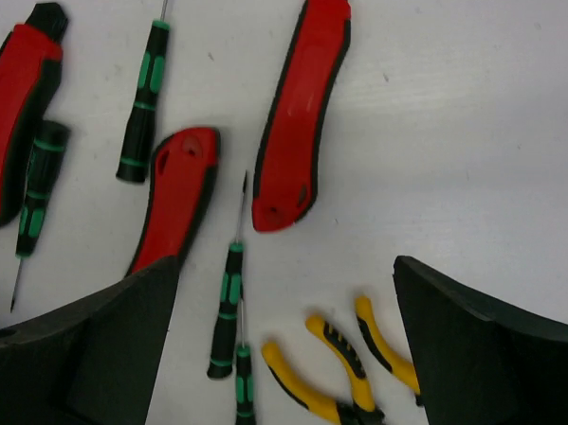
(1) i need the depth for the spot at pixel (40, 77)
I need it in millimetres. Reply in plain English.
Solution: The depth at the spot at pixel (40, 77) is 223 mm.
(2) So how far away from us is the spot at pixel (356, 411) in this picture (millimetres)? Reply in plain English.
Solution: The distance between the lens and the spot at pixel (356, 411) is 266 mm.
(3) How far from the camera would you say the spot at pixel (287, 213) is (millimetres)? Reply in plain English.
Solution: Relative to the camera, the spot at pixel (287, 213) sits at a depth of 227 mm.
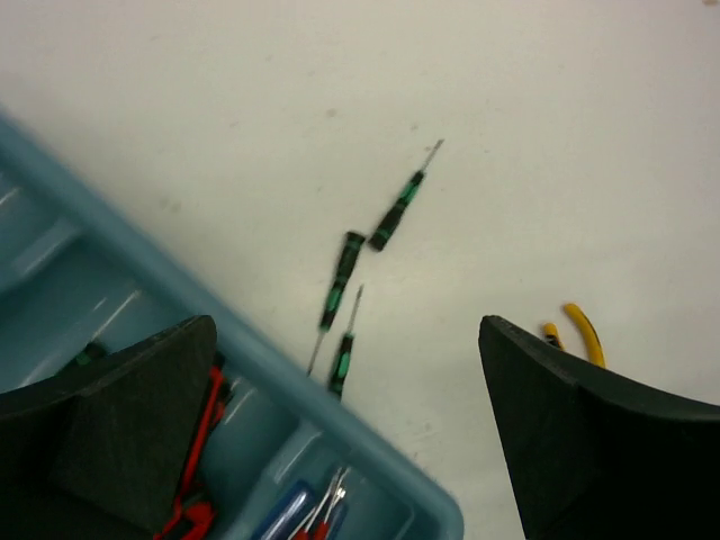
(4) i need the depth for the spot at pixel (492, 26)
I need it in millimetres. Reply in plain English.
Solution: The depth at the spot at pixel (492, 26) is 495 mm.
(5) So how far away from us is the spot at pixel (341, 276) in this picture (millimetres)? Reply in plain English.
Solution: The distance between the lens and the spot at pixel (341, 276) is 404 mm.
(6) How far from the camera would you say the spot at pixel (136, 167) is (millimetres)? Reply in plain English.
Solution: Relative to the camera, the spot at pixel (136, 167) sits at a depth of 381 mm.
